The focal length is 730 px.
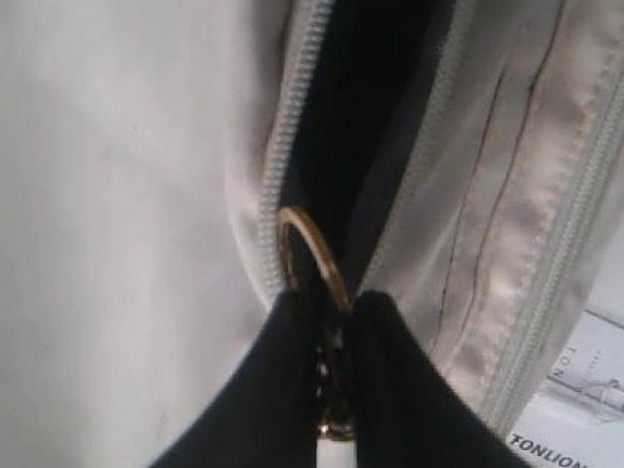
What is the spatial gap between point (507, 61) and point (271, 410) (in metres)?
0.113

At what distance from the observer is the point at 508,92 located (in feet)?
0.555

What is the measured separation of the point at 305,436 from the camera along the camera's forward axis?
78 millimetres

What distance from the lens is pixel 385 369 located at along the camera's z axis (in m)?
0.092

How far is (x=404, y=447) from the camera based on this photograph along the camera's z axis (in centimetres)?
7.6

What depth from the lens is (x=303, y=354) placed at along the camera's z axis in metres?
0.097

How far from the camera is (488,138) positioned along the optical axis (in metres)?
0.173

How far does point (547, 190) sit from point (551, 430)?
207 millimetres

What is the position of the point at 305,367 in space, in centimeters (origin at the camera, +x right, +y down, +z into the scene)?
(-0.1, 1.7, 9.5)

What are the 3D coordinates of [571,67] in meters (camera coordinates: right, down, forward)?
(0.058, -0.037, 0.160)

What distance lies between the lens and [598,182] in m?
0.168

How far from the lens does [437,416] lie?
8.2 cm

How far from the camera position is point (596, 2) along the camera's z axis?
15.2 centimetres

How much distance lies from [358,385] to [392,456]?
0.021 m

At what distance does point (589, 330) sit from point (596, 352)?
11 mm

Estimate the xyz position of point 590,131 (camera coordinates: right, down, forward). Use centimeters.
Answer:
(6.2, -2.3, 16.2)

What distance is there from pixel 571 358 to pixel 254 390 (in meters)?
0.278

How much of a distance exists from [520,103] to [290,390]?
0.352 ft
